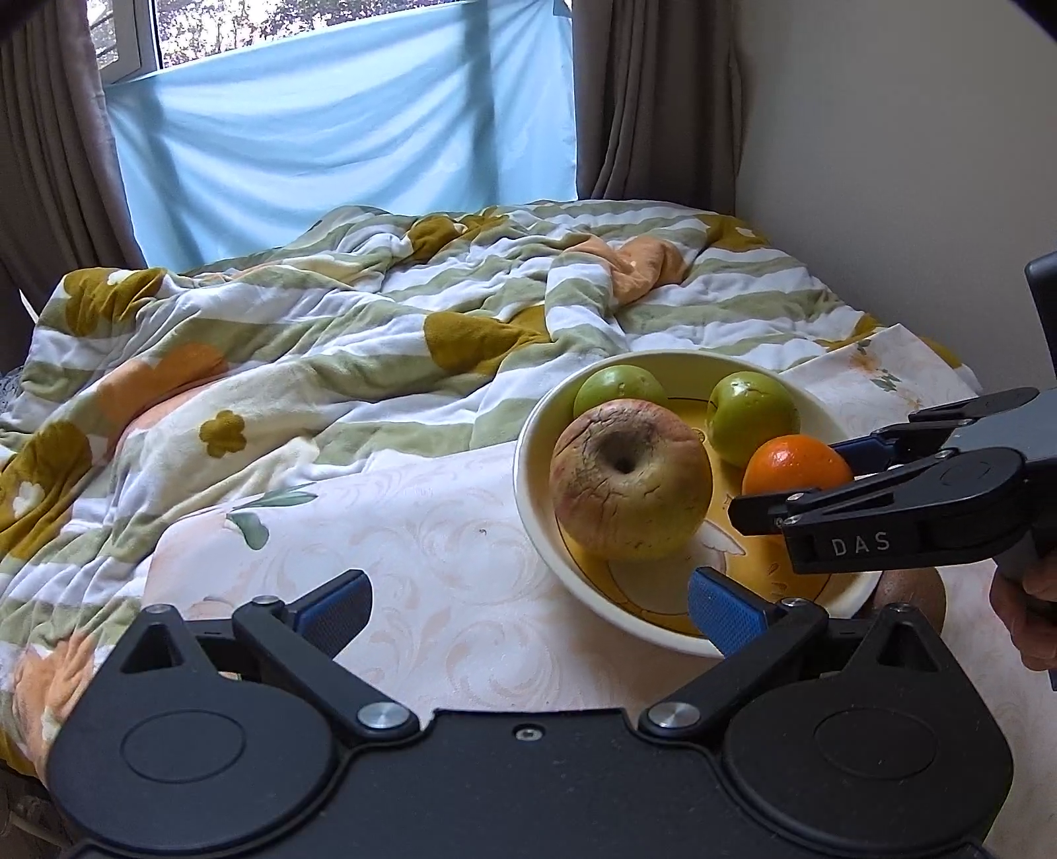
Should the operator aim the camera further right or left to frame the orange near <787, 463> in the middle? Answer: Right.
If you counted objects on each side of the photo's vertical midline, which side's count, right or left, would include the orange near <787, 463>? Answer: Right.
